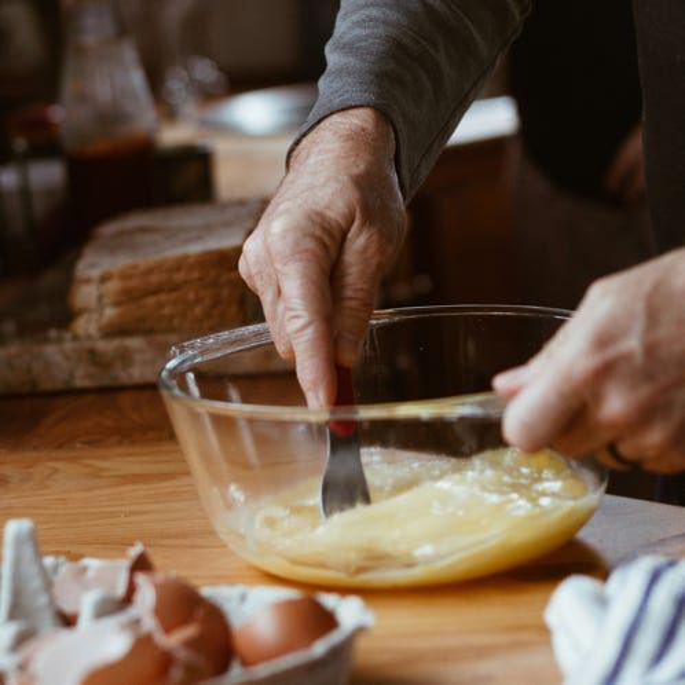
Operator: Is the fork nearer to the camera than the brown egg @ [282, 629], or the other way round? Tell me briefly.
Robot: the brown egg
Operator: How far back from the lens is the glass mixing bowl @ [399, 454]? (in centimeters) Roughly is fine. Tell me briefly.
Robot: Close to 107 centimeters.
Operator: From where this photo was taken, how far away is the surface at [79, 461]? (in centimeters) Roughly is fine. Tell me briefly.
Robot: About 130 centimeters.
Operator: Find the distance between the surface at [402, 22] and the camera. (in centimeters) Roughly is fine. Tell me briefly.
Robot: Around 130 centimeters.
